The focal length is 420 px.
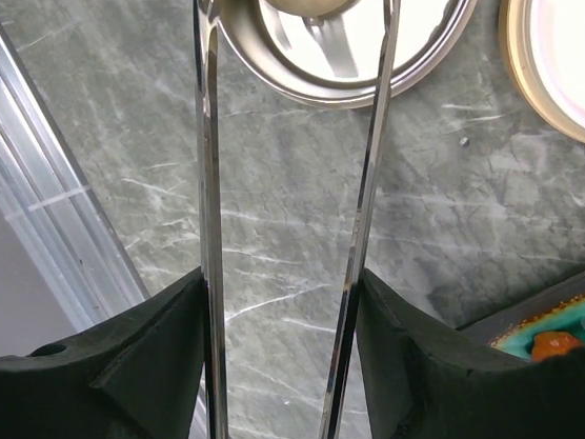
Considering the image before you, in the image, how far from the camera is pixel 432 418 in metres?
0.06

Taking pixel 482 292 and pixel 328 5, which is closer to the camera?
pixel 328 5

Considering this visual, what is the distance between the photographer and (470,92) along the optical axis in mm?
216

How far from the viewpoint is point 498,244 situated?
0.24 m

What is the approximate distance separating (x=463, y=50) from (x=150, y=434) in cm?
21.4

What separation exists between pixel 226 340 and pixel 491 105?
25.0cm

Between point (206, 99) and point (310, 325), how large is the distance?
0.17 m

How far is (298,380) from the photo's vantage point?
32.7 centimetres

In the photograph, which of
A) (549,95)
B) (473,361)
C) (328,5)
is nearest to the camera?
(473,361)

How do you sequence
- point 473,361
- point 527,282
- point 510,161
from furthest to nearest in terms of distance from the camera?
point 527,282
point 510,161
point 473,361

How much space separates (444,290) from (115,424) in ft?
0.75

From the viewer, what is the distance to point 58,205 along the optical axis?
1.058 feet

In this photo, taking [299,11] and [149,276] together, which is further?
[149,276]

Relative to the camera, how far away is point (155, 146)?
0.28 metres

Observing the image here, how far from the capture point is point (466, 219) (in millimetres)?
242

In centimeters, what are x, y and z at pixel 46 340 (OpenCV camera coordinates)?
(-23.4, 11.5, 39.2)

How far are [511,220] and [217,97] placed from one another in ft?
0.62

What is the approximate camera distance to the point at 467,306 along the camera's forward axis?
262mm

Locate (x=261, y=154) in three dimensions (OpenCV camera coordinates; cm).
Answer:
(-1.9, -4.1, 26.1)

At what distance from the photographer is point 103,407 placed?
2.67 inches

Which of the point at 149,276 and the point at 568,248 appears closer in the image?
the point at 568,248

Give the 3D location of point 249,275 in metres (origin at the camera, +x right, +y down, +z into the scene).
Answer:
(-0.031, 0.040, 0.300)

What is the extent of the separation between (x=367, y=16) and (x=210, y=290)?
0.501 feet
